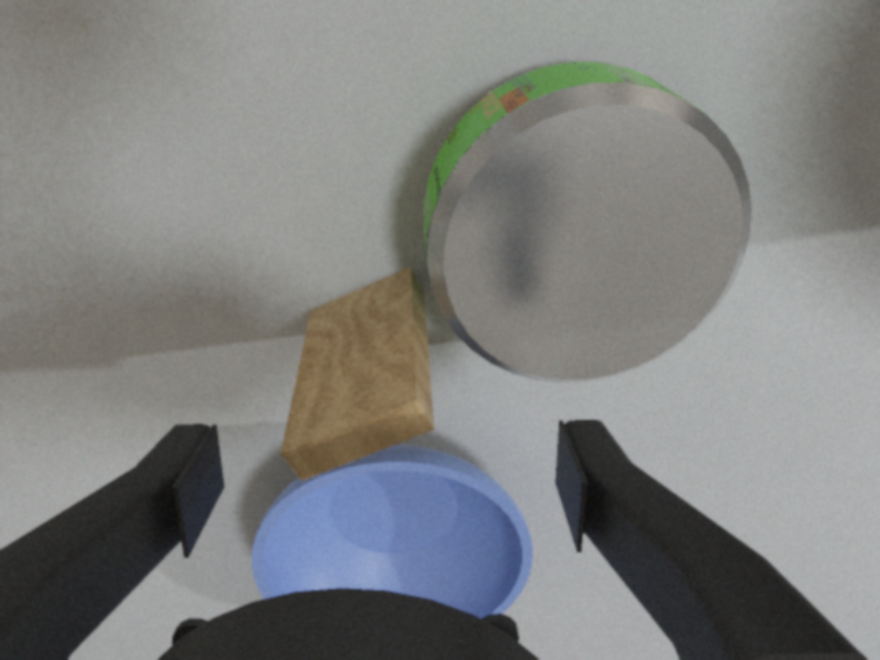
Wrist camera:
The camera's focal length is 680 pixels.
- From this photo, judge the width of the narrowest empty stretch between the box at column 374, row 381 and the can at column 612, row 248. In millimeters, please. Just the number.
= 7
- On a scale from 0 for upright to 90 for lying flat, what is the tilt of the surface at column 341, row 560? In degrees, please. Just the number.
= 54
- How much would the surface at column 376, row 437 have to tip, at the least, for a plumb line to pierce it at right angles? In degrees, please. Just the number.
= 0
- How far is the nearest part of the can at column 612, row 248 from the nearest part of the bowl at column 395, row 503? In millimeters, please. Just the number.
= 41
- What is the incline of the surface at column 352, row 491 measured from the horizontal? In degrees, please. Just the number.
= 0
